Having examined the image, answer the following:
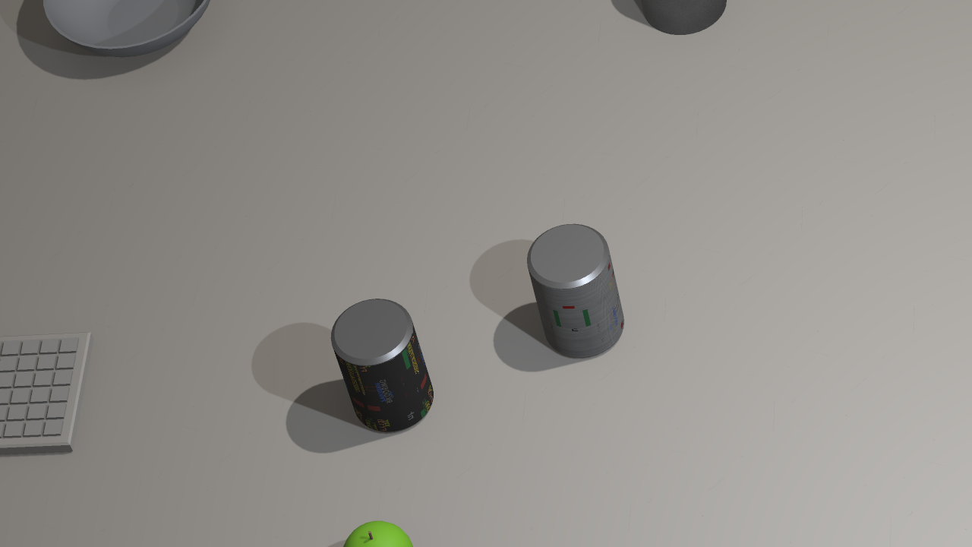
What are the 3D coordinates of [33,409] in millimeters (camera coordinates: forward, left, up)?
(2817, 419, -126)

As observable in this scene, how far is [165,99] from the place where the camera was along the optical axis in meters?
3.06

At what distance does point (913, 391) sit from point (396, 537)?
0.48 meters

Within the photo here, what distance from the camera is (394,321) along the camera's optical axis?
2.69 metres

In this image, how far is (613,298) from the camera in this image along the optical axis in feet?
8.96

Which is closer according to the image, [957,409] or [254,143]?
[957,409]

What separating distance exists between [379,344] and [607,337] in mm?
217

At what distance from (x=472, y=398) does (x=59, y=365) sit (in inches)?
15.63

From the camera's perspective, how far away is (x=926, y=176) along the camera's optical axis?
9.292 feet

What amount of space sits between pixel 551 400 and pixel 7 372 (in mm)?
520

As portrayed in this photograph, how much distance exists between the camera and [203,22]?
10.233ft

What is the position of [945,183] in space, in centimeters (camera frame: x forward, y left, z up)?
(282.3, -42.6, 8.4)

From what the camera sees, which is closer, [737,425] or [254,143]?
[737,425]

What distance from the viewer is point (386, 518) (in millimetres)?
2694

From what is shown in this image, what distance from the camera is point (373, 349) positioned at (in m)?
2.67

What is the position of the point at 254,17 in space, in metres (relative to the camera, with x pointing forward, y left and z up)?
(3.111, 0.237, 0.261)

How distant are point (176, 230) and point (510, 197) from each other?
1.077 ft

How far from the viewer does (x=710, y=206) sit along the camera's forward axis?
2.85 m

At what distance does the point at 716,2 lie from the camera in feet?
9.79

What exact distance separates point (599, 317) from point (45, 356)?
1.745ft
